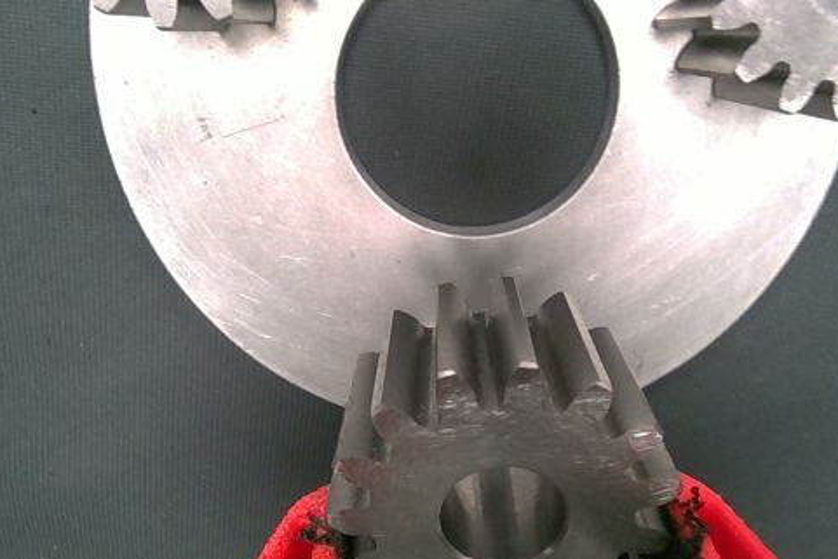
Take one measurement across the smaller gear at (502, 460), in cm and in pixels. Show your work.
Physical size ≈ 3.9 cm
Edges: (344, 423), (670, 499)
Size in pixels = √((670 − 344)² + (499 − 423)²) = 335 px
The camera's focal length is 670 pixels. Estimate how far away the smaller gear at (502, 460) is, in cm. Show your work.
Depth = focal length × physical size ÷ size in pixels = 670 × 3.9 ÷ 335 = 7.8 cm
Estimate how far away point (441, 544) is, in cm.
8.1
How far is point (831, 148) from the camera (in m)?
0.12
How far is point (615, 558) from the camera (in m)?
0.08
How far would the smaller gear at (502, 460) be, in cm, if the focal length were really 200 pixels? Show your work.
Depth = focal length × physical size ÷ size in pixels = 200 × 3.9 ÷ 335 = 2.3 cm
